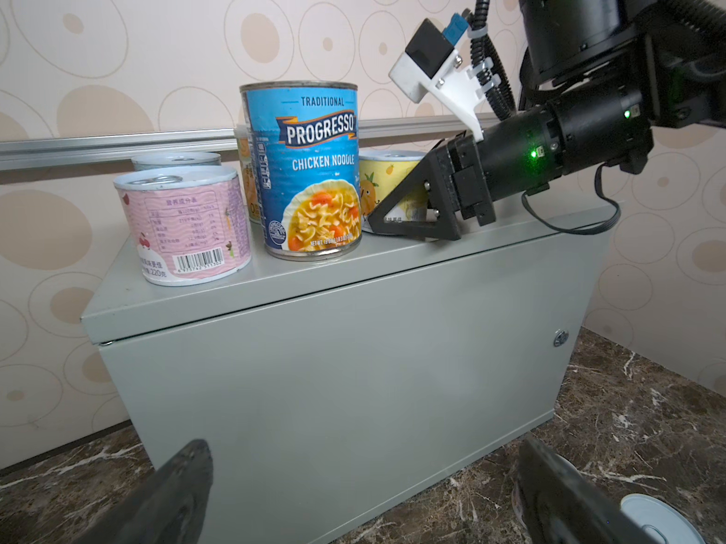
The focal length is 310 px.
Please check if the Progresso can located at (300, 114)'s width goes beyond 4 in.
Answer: no
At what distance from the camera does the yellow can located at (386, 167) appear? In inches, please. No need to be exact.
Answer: Approximately 10 in.
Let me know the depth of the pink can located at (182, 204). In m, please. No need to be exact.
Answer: Depth: 0.19 m.
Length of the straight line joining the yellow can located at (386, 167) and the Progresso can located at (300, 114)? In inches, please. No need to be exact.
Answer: Roughly 4 in in a straight line.
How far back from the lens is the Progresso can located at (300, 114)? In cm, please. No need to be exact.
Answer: It's 20 cm away.
